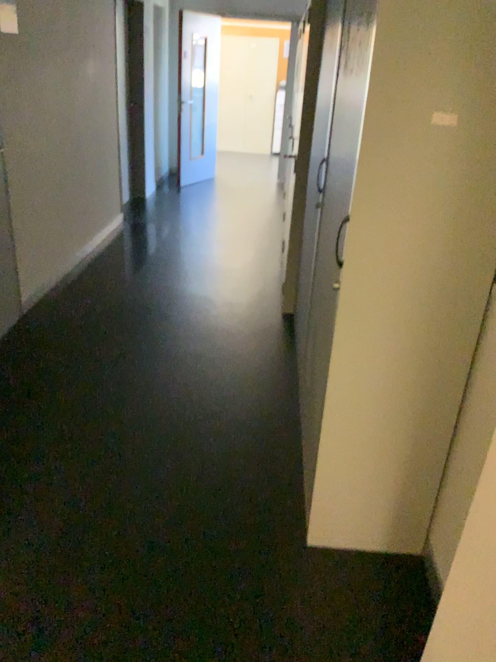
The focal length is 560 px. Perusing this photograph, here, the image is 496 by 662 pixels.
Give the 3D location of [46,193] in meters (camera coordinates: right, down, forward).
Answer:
(-1.30, -0.84, 3.59)

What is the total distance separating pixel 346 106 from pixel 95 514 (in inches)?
66.6

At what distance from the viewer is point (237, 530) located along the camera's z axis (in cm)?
200

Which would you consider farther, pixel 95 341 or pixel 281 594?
pixel 95 341

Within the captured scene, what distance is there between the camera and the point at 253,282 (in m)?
4.19

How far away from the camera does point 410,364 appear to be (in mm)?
1609

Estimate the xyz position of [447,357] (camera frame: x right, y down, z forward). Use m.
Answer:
(0.57, 0.09, 1.59)

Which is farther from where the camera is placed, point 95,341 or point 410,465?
point 95,341

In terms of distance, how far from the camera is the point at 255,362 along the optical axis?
310 cm

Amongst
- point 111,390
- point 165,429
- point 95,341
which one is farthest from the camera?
point 95,341

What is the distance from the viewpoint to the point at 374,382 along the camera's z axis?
64.6 inches

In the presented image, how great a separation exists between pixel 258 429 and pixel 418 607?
3.35 ft

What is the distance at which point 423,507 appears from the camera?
6.04 ft

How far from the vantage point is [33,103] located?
3.30m

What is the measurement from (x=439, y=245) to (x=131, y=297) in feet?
8.95

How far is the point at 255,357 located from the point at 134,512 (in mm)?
1305

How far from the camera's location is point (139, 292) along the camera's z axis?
3.93 m

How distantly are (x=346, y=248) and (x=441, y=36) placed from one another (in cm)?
55

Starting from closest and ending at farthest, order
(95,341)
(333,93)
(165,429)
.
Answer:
(333,93)
(165,429)
(95,341)

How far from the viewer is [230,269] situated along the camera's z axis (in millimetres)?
4418

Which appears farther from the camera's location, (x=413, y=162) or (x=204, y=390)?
(x=204, y=390)

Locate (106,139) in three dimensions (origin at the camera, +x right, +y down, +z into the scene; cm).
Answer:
(-122, -159, 482)

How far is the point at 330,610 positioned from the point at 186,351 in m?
1.74
